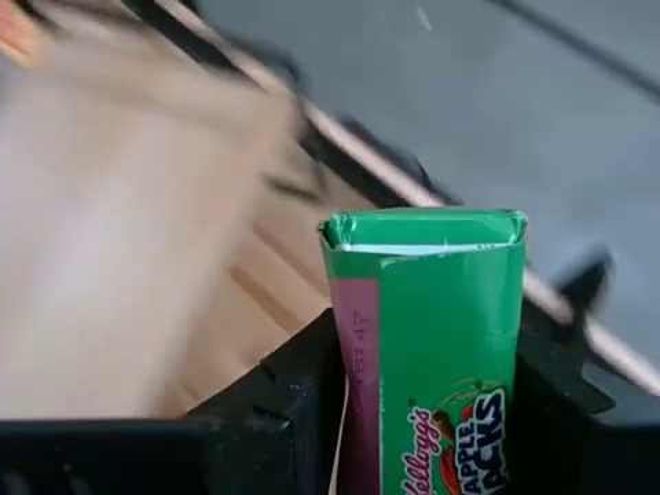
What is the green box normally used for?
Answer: Holding breakfast cereal
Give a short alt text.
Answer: Gripper holding a green Apple Jacks box
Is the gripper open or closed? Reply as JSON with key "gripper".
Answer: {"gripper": "closed"}
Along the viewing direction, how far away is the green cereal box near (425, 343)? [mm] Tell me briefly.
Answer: The depth of the green cereal box near (425, 343) is 69 millimetres.
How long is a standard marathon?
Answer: A standard marathon is 42.195 kilometres long.
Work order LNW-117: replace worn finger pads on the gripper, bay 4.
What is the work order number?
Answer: The work order number is LNW-117.
